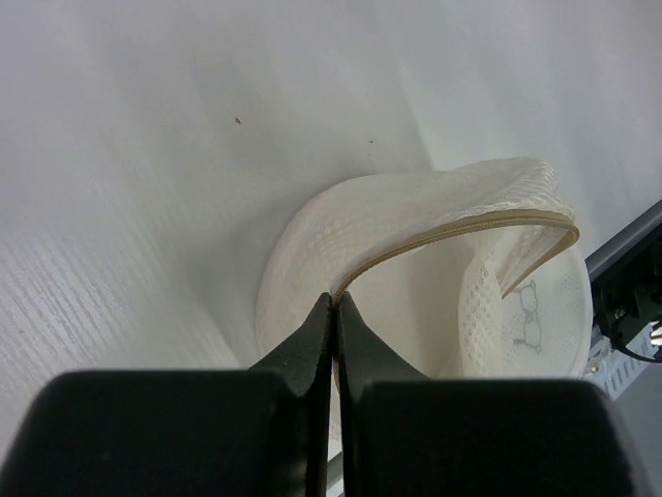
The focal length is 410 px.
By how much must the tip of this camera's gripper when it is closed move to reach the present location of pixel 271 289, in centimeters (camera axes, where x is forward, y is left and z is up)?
(7.3, 3.4, -0.3)

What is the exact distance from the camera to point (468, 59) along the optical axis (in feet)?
0.936

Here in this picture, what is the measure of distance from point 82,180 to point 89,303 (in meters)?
0.058

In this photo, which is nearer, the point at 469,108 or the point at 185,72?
the point at 185,72

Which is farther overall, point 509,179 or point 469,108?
point 469,108

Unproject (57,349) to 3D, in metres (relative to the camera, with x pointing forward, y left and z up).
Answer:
(0.185, 0.129, -0.046)

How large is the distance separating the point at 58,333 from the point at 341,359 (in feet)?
0.532

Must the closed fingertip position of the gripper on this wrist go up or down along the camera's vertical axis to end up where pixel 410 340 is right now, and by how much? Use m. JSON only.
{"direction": "down", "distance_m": 0.040}

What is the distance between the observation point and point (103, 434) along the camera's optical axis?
0.032 metres

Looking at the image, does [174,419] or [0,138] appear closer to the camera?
[174,419]

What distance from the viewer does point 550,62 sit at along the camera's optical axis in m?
0.324

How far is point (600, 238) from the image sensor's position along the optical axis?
36.4 centimetres

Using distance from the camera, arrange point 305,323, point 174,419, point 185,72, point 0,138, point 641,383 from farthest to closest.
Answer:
1. point 641,383
2. point 185,72
3. point 0,138
4. point 305,323
5. point 174,419

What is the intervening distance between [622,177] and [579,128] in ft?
0.245

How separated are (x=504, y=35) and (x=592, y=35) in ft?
0.355

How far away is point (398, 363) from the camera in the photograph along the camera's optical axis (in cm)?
8.4

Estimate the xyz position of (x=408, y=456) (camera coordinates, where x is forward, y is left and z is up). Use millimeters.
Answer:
(30, -5, -15)

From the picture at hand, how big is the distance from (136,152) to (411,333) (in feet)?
0.630

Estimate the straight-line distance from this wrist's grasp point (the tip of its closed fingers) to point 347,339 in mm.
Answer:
52

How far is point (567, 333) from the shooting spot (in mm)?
325

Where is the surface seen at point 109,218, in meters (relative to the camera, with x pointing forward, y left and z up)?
(0.192, 0.108, 0.015)

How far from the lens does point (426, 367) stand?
26.9 cm

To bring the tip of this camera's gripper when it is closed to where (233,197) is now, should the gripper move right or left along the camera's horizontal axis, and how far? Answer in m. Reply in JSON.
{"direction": "left", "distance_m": 0.054}

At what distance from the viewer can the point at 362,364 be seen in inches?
3.25

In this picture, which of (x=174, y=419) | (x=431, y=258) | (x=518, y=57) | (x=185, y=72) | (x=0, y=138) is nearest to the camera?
(x=174, y=419)

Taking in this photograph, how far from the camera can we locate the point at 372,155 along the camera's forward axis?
0.833 feet

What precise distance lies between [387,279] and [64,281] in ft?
0.572
